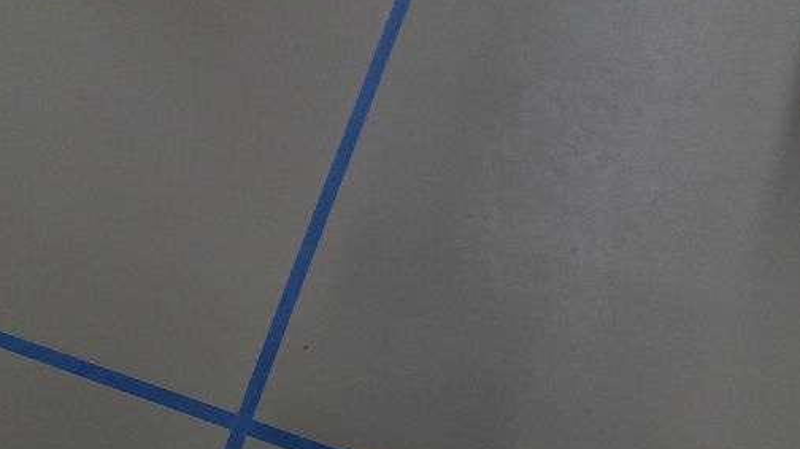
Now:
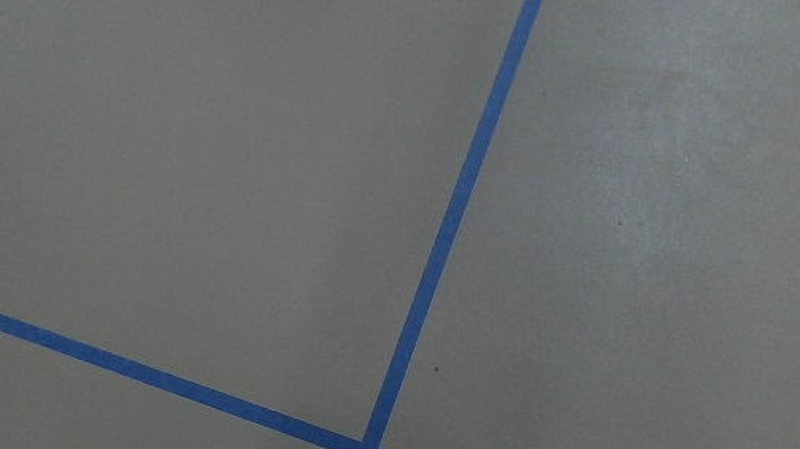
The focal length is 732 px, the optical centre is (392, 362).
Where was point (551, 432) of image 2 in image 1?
[407, 403]
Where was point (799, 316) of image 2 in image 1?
[627, 297]
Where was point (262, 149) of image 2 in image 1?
[151, 148]
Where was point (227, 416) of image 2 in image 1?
[115, 392]
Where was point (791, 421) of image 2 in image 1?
[619, 390]
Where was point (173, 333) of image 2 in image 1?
[67, 317]
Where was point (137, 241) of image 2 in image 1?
[35, 233]
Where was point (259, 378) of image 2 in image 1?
[145, 357]
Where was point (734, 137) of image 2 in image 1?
[573, 137]
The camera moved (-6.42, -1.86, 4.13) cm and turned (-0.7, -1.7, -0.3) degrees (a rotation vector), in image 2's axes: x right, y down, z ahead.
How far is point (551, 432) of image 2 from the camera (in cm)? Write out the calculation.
Same point in image 1: (407, 403)
Lens distortion: small
Without the rotation = (407, 403) rotated by (0.7, 1.7, 0.3) degrees = (429, 394)
Shift in x = 429 - 551 = -122 px
Pixels from centre = 429 - 392 = 37 px
Depth = (focal length × move right - pixels from centre × move ahead) / shift = (732 × (-6.42) - 37 × 4.13) / (-122) = (-4699.44 - 152.81) / (-122) = -4852.25 / (-122) = 39.8 cm
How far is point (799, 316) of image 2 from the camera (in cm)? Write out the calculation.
Same point in image 1: (627, 297)
Lens distortion: small
Without the rotation = (627, 297) rotated by (0.7, 1.7, 0.3) degrees = (652, 289)
Shift in x = 652 - 799 = -147 px
Pixels from centre = 652 - 392 = 260 px
Depth = (focal length × move right - pixels from centre × move ahead) / shift = (732 × (-6.42) - 260 × 4.13) / (-147) = (-4699.44 - 1073.8) / (-147) = -5773.24 / (-147) = 39.3 cm
